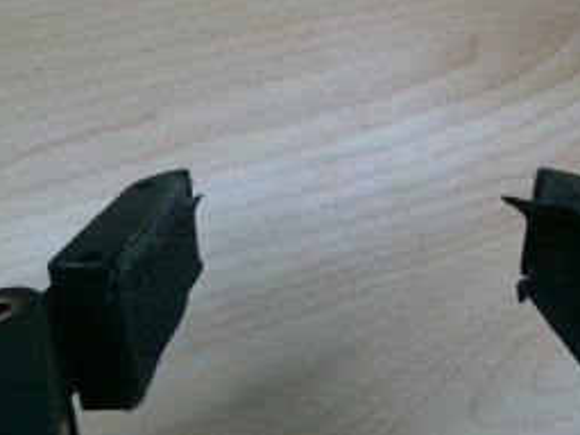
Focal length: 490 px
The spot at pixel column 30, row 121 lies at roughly 17.3 cm from the camera.
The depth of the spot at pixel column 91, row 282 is 7.4 cm.
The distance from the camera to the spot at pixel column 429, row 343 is 14.6 cm.
